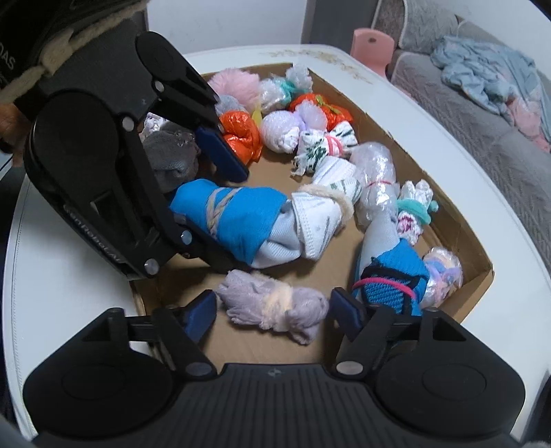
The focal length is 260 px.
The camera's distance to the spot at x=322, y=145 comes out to 19.1 cm.
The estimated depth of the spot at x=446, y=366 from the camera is 4.9 cm.
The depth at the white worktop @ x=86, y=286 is 15.3 cm.
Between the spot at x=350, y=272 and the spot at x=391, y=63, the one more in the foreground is the spot at x=350, y=272.
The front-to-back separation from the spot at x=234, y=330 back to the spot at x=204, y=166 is 5.6 cm.
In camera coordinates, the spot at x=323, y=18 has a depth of 123.1 cm.
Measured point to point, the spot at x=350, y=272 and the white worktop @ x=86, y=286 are 19.5 cm apart.
